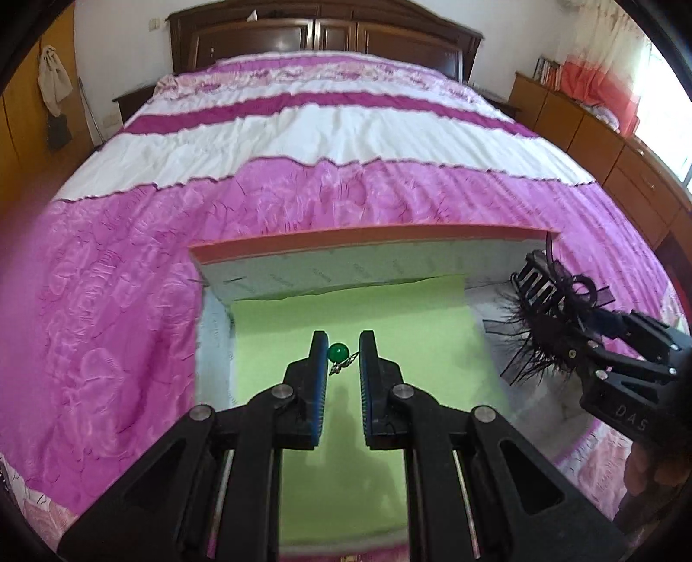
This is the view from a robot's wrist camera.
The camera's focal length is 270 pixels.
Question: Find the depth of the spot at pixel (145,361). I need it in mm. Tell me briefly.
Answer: Estimated at 148 mm.

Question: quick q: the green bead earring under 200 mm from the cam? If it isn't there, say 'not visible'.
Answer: yes

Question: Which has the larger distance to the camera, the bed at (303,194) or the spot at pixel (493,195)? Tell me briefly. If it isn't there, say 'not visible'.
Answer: Probably the spot at pixel (493,195).

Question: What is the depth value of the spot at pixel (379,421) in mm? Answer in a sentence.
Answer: That's 69 mm.

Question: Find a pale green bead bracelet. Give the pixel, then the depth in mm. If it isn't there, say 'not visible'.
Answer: not visible

